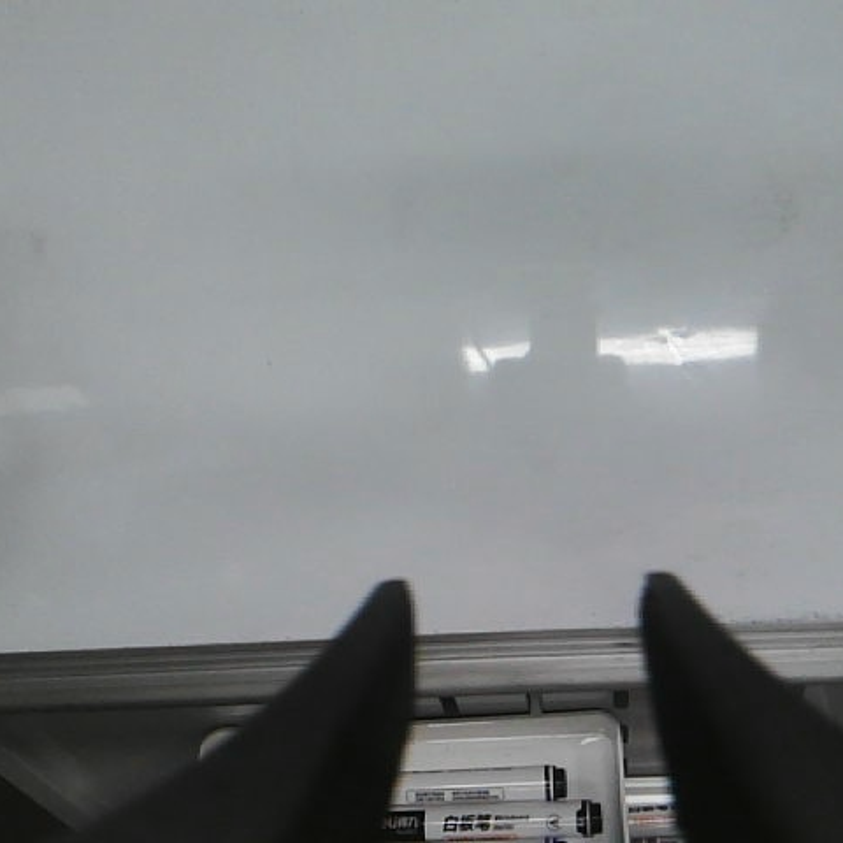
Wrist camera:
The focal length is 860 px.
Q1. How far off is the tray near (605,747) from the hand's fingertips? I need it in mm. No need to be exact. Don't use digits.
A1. Three hundred sixteen millimetres

